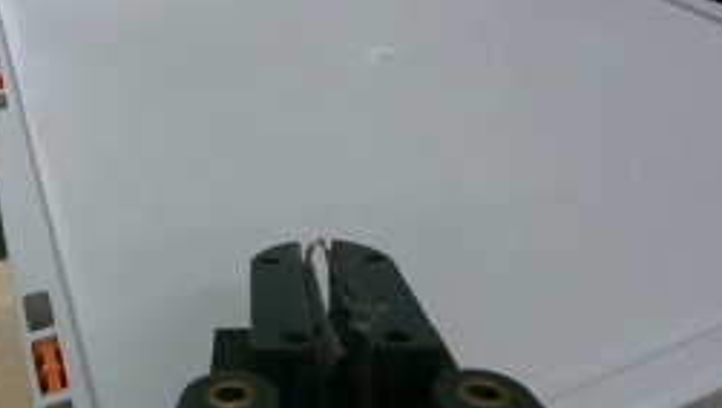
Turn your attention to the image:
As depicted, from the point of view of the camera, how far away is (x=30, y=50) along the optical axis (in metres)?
0.195

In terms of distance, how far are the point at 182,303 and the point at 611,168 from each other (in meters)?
0.111

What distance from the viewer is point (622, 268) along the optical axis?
5.42 inches

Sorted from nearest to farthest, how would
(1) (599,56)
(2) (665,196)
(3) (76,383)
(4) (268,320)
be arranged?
(4) (268,320)
(3) (76,383)
(2) (665,196)
(1) (599,56)

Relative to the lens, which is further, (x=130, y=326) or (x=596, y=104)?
(x=596, y=104)

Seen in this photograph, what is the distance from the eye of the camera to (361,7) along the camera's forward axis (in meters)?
0.236

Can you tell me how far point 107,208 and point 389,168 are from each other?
7.0cm

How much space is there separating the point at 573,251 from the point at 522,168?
31 mm

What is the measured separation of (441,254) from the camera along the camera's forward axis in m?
0.138

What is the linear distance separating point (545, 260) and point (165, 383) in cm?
8.3

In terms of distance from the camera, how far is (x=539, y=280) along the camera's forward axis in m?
0.134

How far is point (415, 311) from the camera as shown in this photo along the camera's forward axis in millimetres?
83

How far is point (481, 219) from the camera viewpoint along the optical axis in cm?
14.8

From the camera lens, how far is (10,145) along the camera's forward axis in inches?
5.95

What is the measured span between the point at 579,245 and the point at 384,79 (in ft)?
0.267

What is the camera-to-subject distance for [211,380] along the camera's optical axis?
0.069 meters

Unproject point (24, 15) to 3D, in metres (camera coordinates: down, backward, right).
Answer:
(-0.069, -0.215, -0.121)

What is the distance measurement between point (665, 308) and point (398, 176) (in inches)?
2.52

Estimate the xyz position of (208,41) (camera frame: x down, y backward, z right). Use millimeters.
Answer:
(-54, -209, -51)

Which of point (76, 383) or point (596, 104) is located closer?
point (76, 383)

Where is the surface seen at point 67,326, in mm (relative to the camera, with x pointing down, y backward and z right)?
(23, -109, -55)

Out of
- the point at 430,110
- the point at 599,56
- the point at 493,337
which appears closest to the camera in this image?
the point at 493,337

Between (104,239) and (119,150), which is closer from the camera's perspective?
(104,239)
